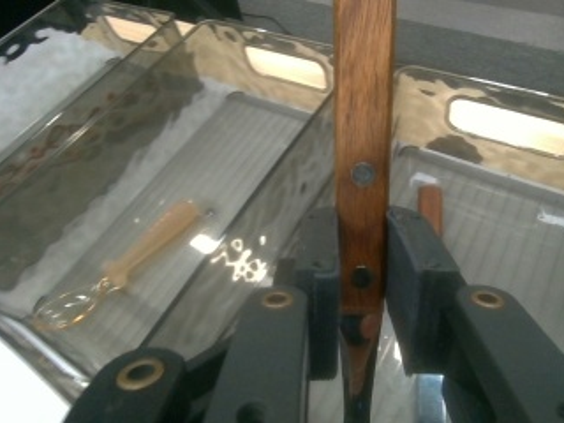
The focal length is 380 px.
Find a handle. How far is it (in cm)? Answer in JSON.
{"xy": [178, 217], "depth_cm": 29.4}
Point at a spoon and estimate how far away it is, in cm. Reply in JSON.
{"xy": [59, 312], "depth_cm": 27.4}
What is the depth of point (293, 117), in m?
0.355
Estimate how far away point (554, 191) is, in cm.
27.3
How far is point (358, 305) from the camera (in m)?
0.090
